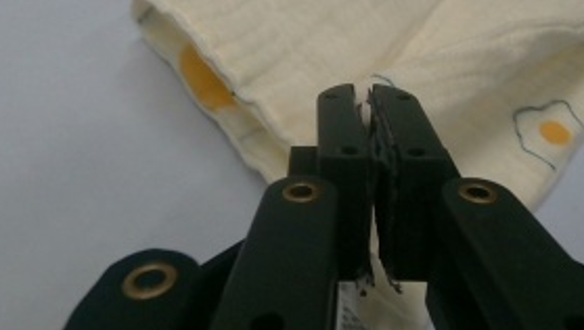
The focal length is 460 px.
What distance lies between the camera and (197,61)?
146mm

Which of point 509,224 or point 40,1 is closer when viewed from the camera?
point 509,224

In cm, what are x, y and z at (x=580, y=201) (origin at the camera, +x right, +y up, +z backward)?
(9.4, -1.2, -14.0)

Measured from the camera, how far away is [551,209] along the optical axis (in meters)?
0.136

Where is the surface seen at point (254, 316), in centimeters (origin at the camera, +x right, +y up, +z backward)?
(-0.4, -1.8, -5.5)

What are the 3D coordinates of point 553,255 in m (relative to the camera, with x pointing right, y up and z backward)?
(0.036, -0.012, -0.060)

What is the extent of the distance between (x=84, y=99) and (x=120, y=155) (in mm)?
26

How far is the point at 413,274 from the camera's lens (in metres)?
0.086

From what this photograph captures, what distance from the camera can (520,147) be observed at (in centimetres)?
14.6

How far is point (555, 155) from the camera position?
0.478 ft

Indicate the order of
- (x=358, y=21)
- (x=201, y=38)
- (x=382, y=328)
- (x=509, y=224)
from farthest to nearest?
1. (x=358, y=21)
2. (x=201, y=38)
3. (x=382, y=328)
4. (x=509, y=224)

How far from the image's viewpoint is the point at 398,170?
0.269 feet

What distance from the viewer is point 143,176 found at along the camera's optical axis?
137mm

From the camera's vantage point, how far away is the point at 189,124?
14.6 cm

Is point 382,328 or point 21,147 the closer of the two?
point 382,328

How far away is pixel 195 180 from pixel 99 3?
0.296ft

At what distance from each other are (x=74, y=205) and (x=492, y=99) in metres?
0.138

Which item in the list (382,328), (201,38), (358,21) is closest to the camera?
(382,328)

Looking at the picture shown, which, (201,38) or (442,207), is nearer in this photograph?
(442,207)

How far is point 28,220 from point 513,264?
0.396 feet

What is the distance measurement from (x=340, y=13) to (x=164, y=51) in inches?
2.54

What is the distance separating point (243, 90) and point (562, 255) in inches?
3.64

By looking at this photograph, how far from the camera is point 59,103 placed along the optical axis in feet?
0.490
